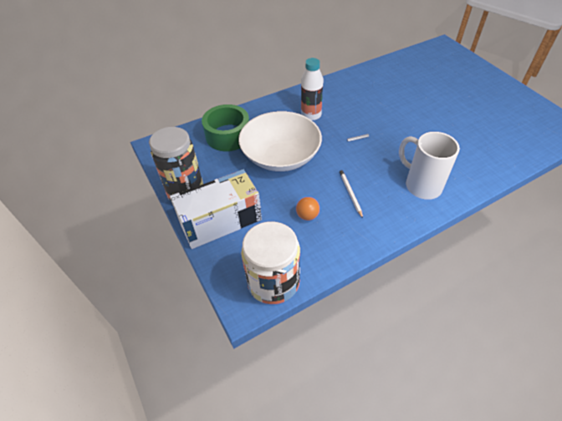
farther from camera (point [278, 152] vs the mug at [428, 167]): point [278, 152]
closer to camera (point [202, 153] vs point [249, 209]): point [249, 209]
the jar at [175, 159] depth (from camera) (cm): 68
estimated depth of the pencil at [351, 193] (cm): 78
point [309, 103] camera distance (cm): 89
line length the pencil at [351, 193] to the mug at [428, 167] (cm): 15
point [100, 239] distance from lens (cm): 164
